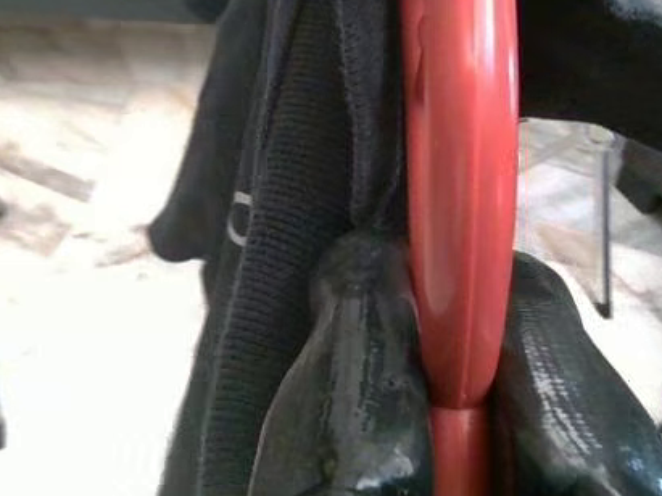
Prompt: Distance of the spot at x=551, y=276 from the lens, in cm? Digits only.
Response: 7.7

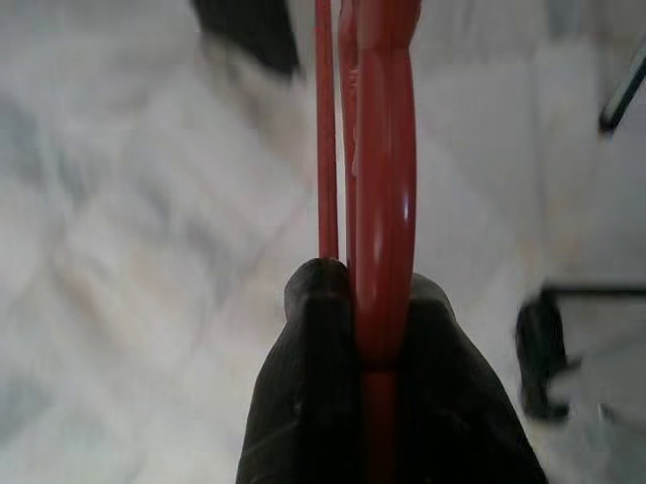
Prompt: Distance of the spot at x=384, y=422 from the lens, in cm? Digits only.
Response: 6.3

